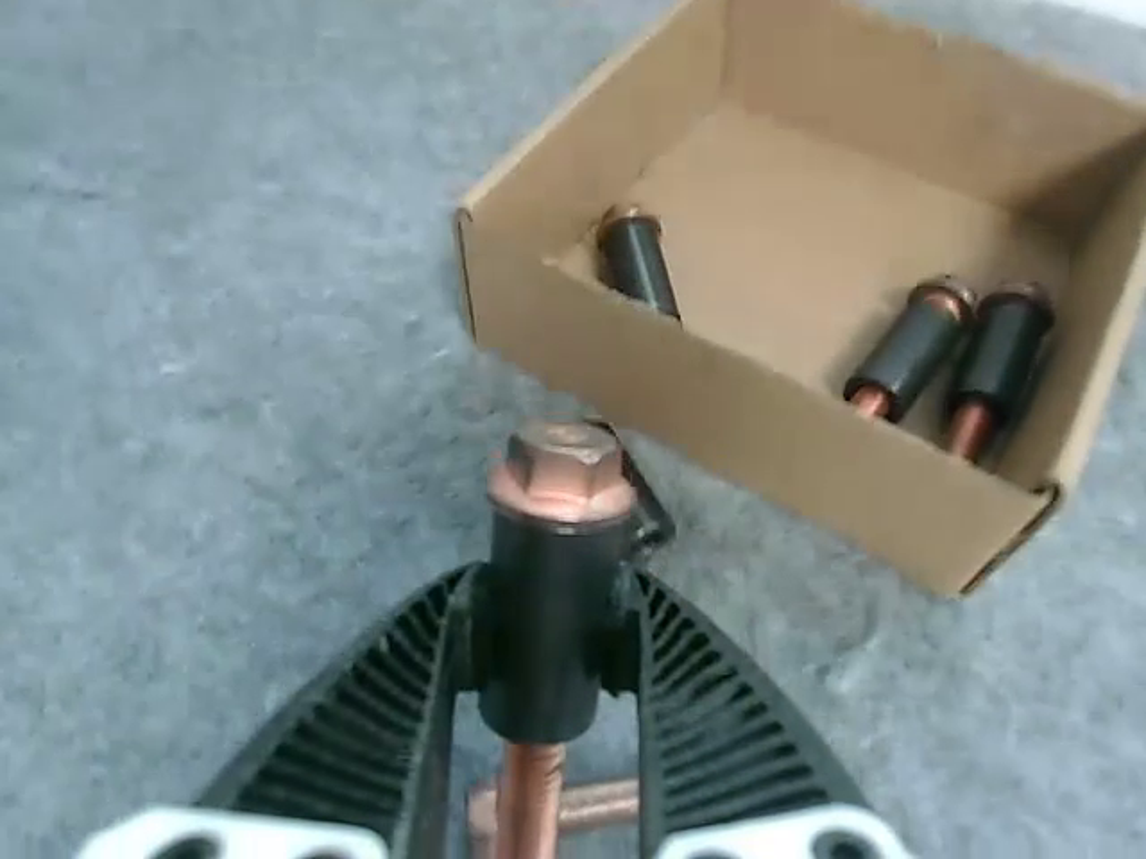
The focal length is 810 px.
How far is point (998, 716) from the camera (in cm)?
18.3
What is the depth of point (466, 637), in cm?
10.9
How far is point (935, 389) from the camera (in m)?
0.232
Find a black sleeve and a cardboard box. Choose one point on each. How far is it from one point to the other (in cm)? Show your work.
Black sleeve: pixel (539, 627), depth ~ 11.0 cm
Cardboard box: pixel (752, 432), depth ~ 19.3 cm
Difference in the image plane ~ 5.3 cm
Depth difference = 19.3 - 11.0 = 8.3 cm
Total distance = sqrt(difference in the image plane**2 + depth difference**2) = sqrt(5.3**2 + 8.3**2) = 9.8 cm
